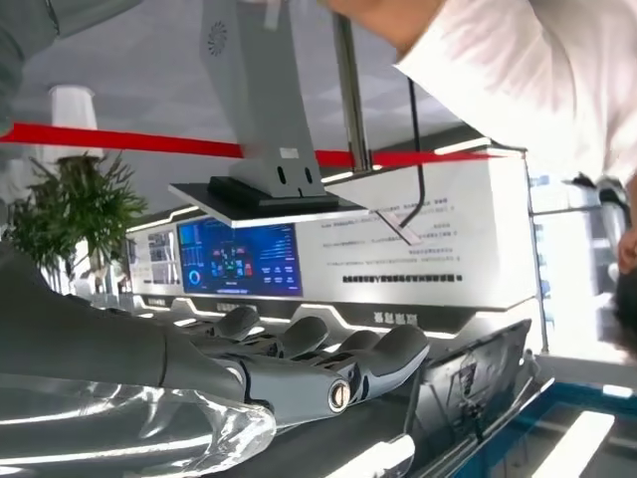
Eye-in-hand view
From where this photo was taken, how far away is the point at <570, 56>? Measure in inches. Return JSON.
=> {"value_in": 22.5}
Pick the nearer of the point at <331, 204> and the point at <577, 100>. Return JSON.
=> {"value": "point at <577, 100>"}
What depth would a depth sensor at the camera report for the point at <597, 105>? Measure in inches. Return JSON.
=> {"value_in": 23.0}
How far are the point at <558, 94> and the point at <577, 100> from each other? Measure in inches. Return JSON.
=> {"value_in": 1.0}
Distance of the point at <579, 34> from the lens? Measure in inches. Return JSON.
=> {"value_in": 22.1}
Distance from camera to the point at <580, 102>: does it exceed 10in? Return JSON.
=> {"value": true}
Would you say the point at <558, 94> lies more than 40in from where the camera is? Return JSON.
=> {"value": false}
